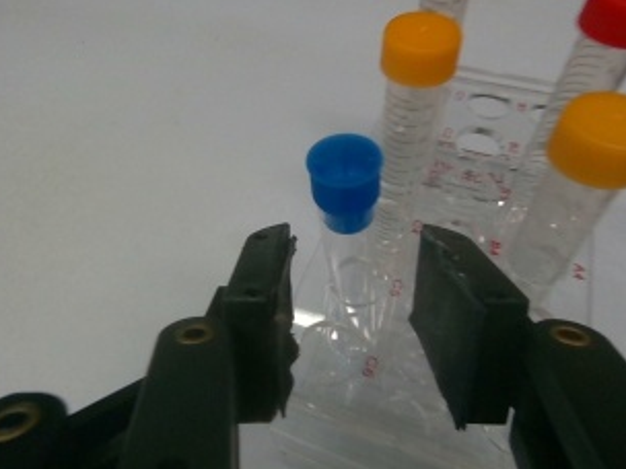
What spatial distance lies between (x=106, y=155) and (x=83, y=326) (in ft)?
0.384

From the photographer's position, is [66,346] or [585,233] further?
[66,346]

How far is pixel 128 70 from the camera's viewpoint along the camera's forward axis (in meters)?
0.328

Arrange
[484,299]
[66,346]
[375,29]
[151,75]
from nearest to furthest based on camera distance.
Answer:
[484,299], [66,346], [151,75], [375,29]

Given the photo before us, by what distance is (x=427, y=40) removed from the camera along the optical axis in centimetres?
11.5

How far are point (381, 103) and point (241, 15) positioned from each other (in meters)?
0.161

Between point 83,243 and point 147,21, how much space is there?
229 millimetres

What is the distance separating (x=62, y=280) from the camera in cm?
21.9

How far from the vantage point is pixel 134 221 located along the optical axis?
0.790 feet

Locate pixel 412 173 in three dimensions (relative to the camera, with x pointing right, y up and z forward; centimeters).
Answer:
(3.4, 2.0, 15.1)

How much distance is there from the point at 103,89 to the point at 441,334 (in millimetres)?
311

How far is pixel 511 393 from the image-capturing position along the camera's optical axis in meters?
0.076

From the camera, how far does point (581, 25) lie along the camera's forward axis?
0.122 metres

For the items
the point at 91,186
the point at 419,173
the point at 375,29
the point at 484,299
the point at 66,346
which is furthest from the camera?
the point at 375,29

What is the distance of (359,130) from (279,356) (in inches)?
8.58

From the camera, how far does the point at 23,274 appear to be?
8.76 inches

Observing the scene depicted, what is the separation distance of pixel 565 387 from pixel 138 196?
0.238m

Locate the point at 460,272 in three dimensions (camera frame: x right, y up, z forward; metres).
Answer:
(0.027, -0.007, 0.082)

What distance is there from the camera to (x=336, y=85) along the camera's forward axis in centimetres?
30.6

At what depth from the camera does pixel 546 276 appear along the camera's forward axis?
0.433ft

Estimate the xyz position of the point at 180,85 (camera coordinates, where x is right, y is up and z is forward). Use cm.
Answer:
(-9.3, 10.5, 31.4)

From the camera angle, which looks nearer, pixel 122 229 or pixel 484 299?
pixel 484 299

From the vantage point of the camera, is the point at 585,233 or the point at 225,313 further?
the point at 585,233
